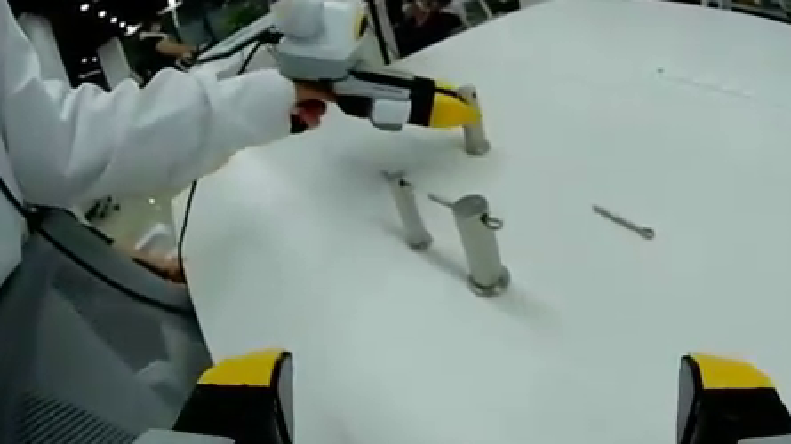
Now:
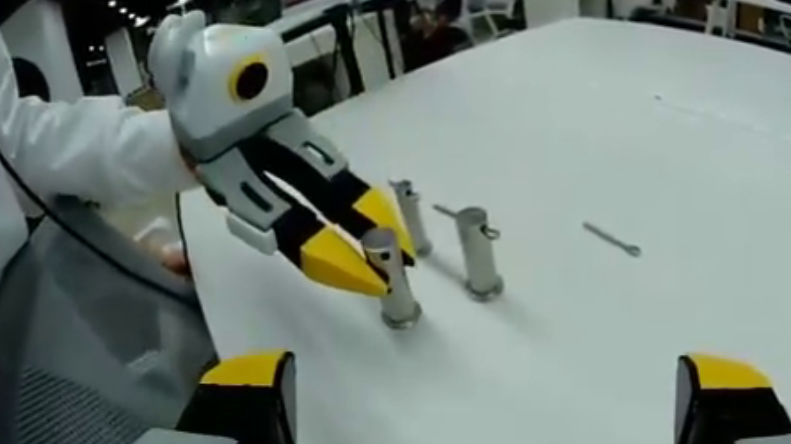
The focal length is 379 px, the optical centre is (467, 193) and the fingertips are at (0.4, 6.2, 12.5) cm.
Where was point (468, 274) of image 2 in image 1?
[470, 267]
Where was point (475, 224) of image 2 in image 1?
[475, 214]
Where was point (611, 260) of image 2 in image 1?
[624, 245]
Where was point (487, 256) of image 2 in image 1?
[491, 247]
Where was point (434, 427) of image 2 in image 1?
[437, 423]
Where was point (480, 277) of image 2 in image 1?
[484, 271]
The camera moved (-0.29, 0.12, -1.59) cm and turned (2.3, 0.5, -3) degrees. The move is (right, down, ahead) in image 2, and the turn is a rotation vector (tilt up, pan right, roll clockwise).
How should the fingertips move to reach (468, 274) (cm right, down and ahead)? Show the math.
Same point in image 1: (470, 267)
Lens distortion: small
Corrected for the turn = (470, 267) rotated by (-2.3, -0.5, 3) degrees = (462, 283)
Disparity in y = 283 - 274 = 9 px, too small to triangulate
Depth ≈ 24.3 cm
Right of the camera = (x - centre x) * depth / focal length = (468 - 467) * 24.3 / 379 = 0.1 cm
Down from the camera = (y - centre y) * depth / focal length = (274 - 193) * 24.3 / 379 = 5.2 cm
From the fingertips = (right, down, depth) - fingertips = (0.1, 5.2, 24.3) - (0.4, 6.2, 12.5) = (-0.3, -1.0, 11.8) cm
Between the fingers? no
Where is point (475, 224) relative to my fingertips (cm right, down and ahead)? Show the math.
Same point in image 1: (475, 214)
Lens distortion: small
Corrected for the turn = (475, 214) rotated by (-2.3, -0.5, 3) degrees = (470, 230)
Disparity in y = 230 - 224 = 6 px, too small to triangulate
Depth ≈ 21.3 cm
Right of the camera = (x - centre x) * depth / focal length = (475 - 467) * 21.3 / 379 = 0.4 cm
Down from the camera = (y - centre y) * depth / focal length = (224 - 193) * 21.3 / 379 = 1.7 cm
From the fingertips = (right, down, depth) - fingertips = (0.4, 1.7, 21.3) - (0.4, 6.2, 12.5) = (0.0, -4.5, 8.8) cm
Between the fingers? no
